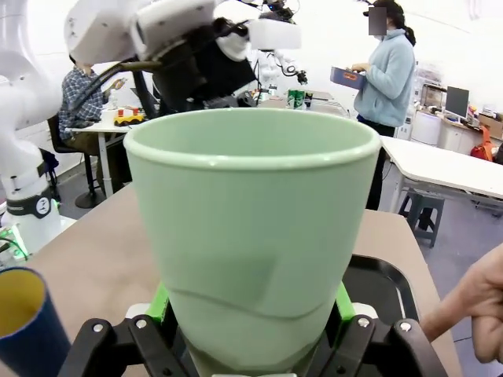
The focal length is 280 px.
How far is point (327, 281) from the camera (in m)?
0.078
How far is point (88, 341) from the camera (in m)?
0.075
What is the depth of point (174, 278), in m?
0.078
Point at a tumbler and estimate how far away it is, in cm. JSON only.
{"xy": [255, 236], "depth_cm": 6.2}
